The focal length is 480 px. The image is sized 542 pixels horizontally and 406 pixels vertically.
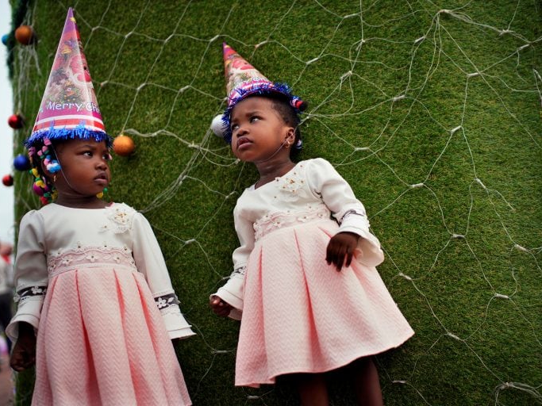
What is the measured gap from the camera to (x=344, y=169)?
1.43 m

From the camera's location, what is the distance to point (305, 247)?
1.16 m

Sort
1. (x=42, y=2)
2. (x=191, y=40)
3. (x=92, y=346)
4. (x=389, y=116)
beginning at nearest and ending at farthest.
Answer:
(x=92, y=346) < (x=389, y=116) < (x=191, y=40) < (x=42, y=2)

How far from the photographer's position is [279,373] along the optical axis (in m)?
1.04

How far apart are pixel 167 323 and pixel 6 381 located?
202 centimetres

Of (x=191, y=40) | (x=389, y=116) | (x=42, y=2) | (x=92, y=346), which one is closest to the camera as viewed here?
(x=92, y=346)

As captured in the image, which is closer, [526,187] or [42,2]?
[526,187]

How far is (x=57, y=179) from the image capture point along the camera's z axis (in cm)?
136

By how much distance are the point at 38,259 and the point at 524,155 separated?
1360mm

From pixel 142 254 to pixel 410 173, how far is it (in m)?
0.79

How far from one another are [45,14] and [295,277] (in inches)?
67.1

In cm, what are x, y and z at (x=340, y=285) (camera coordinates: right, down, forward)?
(16, 19, 110)

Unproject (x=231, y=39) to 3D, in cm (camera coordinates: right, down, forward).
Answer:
(-14, -57, 167)

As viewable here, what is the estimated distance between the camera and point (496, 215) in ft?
4.21

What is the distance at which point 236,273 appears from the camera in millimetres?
1309

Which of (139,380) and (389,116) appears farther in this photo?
(389,116)

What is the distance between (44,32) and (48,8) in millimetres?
103

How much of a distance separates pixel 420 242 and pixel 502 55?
0.61 m

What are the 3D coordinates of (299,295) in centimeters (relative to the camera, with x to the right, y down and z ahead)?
(7, 21, 111)

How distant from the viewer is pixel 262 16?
1.63 meters

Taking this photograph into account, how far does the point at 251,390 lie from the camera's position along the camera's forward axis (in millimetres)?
1409

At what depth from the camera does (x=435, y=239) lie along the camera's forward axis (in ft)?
4.27

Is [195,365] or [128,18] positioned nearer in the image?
[195,365]
